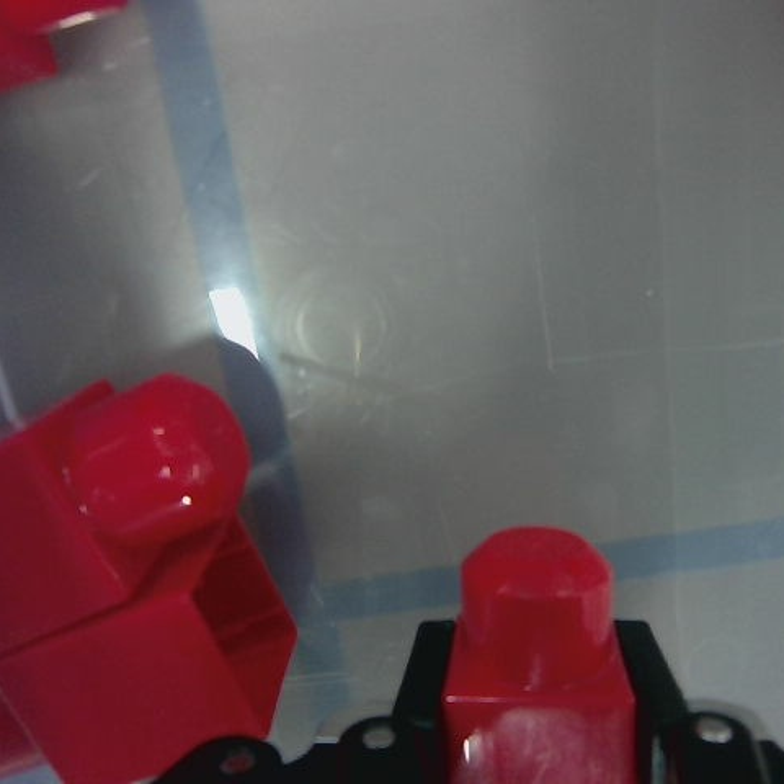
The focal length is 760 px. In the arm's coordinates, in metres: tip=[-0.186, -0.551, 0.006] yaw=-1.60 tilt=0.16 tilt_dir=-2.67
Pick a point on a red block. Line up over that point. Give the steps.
Red block: at (538, 701)
Spot straight below the gripper: (522, 634)
Offset right in the picture: about -0.004 m
Offset up in the picture: about 0.018 m, after correcting for the viewing angle (in raw pixels, the point is below the landing spot)
Picture right, in the arm's axes = (cos(yaw), sin(yaw)) = (cos(-1.60), sin(-1.60)) = (-0.029, -1.000)
Picture up, in the arm's axes = (-sin(yaw), cos(yaw)) = (1.000, -0.029)
Move = offset right * picture right + offset up * picture up = -0.004 * (-0.029, -1.000) + 0.018 * (1.000, -0.029) = (0.018, 0.003) m
Target = tip + move = (-0.186, -0.551) + (0.018, 0.003) = (-0.168, -0.548) m
Distance to move = sqrt(0.018^2 + 0.003^2) = 0.018 m
Lined up already (within 0.02 m)? 0.018 < 0.02, so yes
